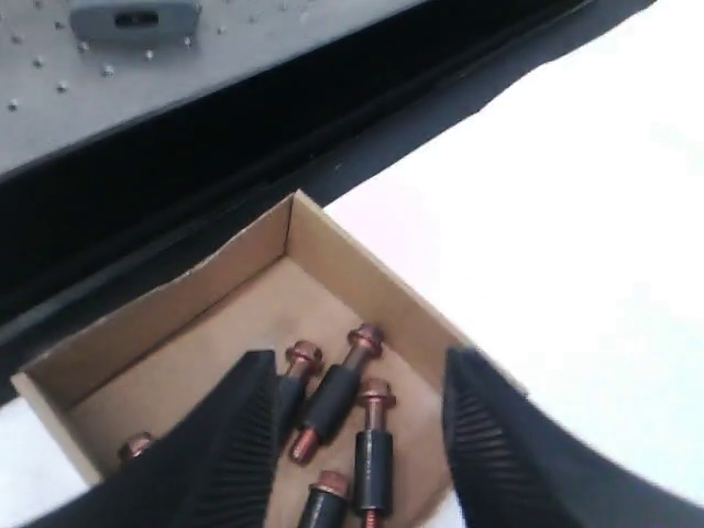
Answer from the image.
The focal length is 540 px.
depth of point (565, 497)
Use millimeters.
64 mm
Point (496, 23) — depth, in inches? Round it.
18 in
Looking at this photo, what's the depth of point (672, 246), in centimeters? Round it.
36 cm
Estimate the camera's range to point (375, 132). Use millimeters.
389 mm
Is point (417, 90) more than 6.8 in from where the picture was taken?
yes
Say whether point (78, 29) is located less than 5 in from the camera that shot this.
no
